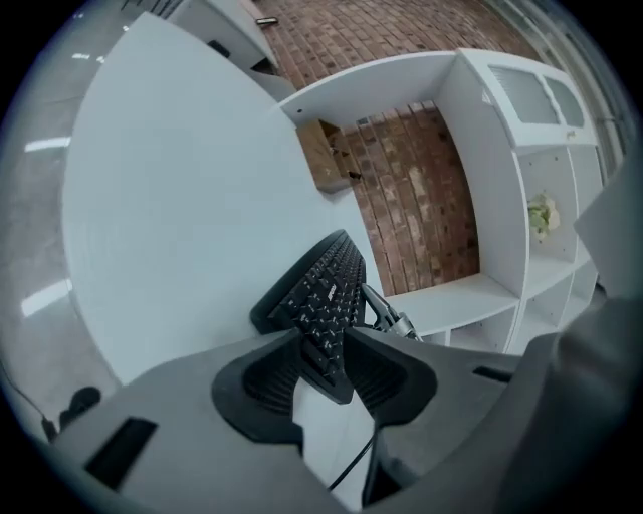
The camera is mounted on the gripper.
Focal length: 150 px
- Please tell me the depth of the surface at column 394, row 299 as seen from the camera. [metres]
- roughly 0.569 metres
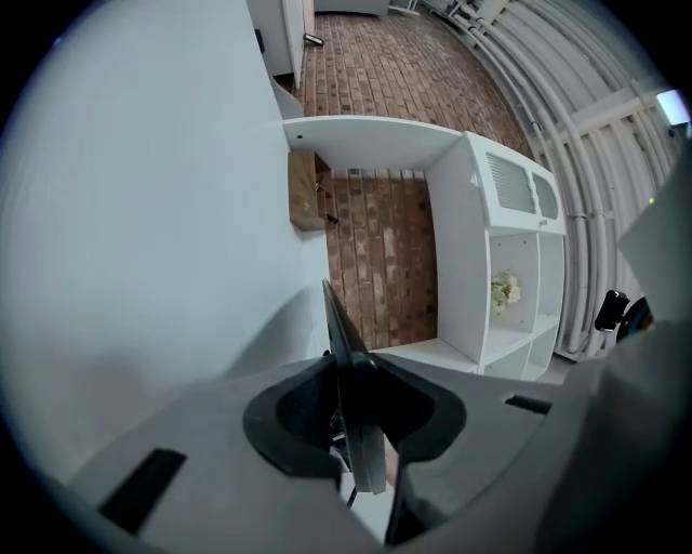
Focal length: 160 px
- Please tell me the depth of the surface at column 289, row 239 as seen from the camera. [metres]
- roughly 0.393 metres
